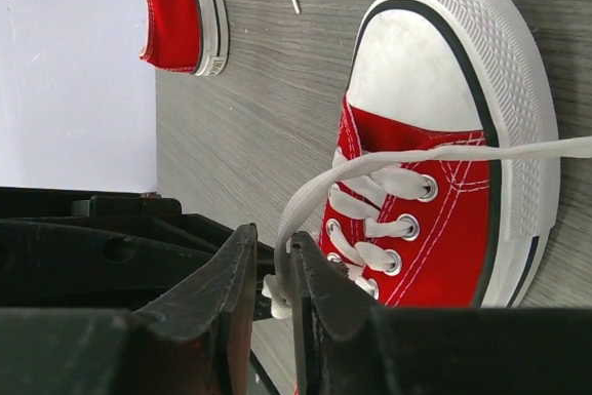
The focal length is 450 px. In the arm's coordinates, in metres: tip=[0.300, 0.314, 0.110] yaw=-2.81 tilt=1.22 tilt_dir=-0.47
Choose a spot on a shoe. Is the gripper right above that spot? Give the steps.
Shoe: at (189, 26)
Where the gripper would land: (379, 221)
Offset right in the image ≈ -0.243 m
Offset up in the image ≈ 0.115 m
Image right, in the arm's axes = (cos(yaw), sin(yaw)) = (cos(-2.81), sin(-2.81)) = (-0.946, -0.326)
Image up, in the arm's axes = (-sin(yaw), cos(yaw)) = (0.326, -0.946)
Move = offset right * image right + offset up * image up = -0.243 * (-0.946, -0.326) + 0.115 * (0.326, -0.946) = (0.267, -0.030) m
New position = tip + move = (0.300, 0.314) + (0.267, -0.030) = (0.567, 0.284) m
Distance to move = sqrt(0.267^2 + (-0.030)^2) = 0.269 m
Lined up (within 0.02 m)? 0.269 >= 0.02, so no
